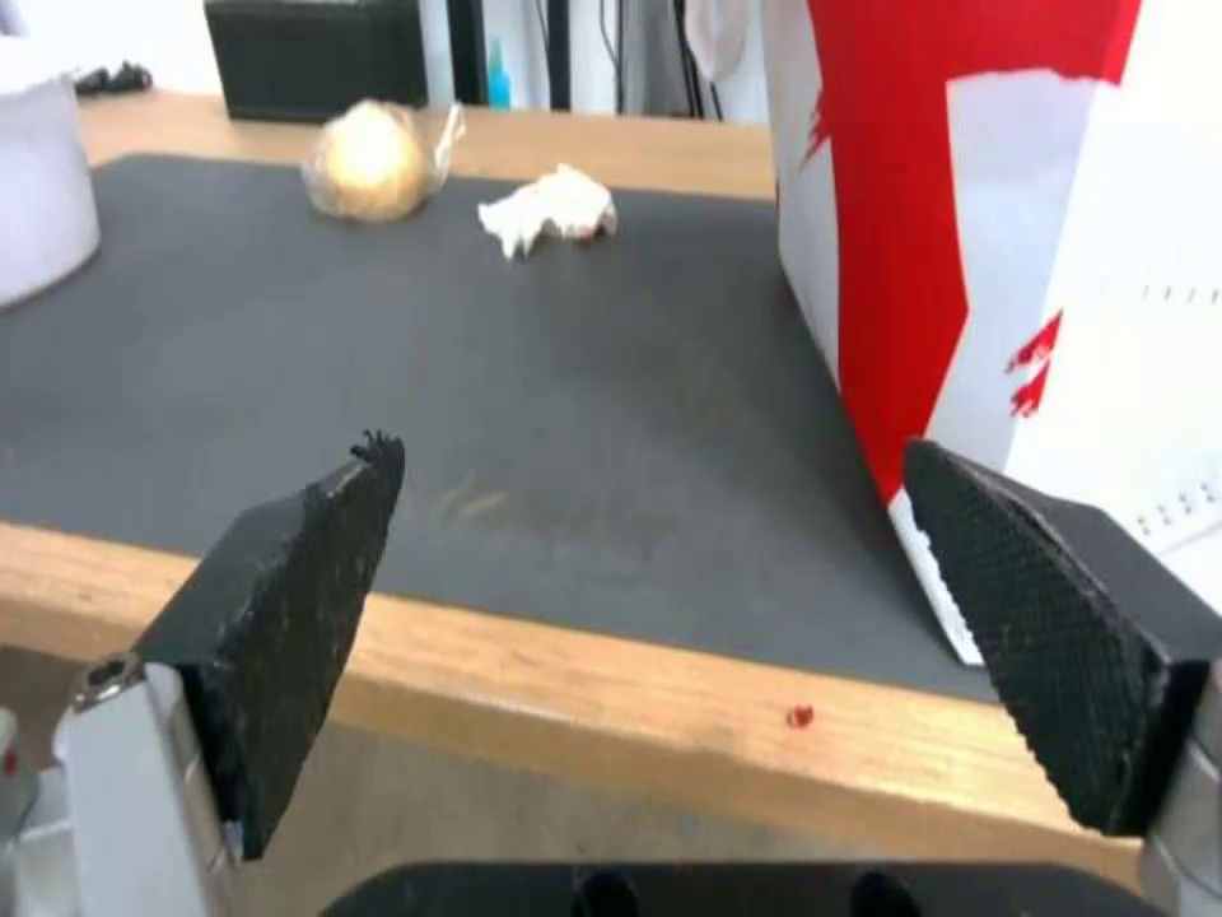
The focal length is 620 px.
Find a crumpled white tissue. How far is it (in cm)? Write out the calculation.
Location: (547, 210)
Edge pixels: (481, 226), (610, 192)
Size in pixels = sqrt((610 - 481)^2 + (226 - 192)^2) = 133 px
True size ≈ 10.2 cm
Distance = focal length * true size / size in pixels = 620 * 10.2 / 133 = 47.5 cm
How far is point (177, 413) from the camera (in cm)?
31.1
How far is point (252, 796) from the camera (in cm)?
7.5
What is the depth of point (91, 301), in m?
0.403
